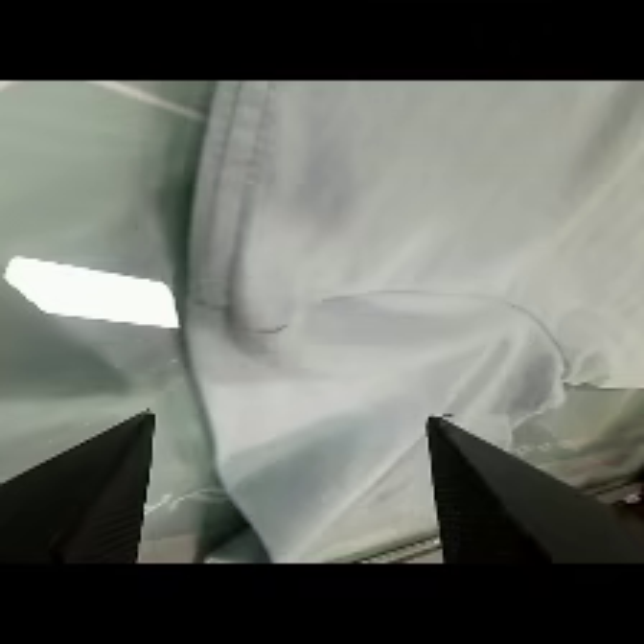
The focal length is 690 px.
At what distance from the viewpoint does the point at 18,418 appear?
0.159 m

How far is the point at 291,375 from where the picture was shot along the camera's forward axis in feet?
0.690

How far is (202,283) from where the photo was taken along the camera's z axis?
164 mm

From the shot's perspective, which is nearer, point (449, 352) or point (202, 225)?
point (202, 225)

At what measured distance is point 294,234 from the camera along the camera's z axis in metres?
0.172

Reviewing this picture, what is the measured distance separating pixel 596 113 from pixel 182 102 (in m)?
0.146

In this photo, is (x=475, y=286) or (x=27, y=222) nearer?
(x=27, y=222)

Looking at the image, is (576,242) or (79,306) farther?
(576,242)

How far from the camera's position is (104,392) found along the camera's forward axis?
169mm

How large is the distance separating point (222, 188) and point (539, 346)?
20.3 cm

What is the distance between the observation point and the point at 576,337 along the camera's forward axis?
1.090 feet

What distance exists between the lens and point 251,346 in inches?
7.47

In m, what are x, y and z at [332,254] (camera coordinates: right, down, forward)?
(0.009, -0.021, 0.185)

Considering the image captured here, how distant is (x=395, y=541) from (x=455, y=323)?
0.179 metres

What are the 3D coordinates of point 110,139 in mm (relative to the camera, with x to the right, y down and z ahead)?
(-35, -36, 127)

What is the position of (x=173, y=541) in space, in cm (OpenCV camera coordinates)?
(-4.4, 7.2, 23.9)

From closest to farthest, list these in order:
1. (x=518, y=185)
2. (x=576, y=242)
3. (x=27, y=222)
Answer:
(x=27, y=222)
(x=518, y=185)
(x=576, y=242)

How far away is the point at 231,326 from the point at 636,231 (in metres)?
0.200

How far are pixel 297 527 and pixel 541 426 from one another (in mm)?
191

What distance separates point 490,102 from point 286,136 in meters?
0.066

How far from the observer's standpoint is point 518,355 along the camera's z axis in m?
0.300

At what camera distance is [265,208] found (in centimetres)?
16.1

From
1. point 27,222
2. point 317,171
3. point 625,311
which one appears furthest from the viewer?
point 625,311
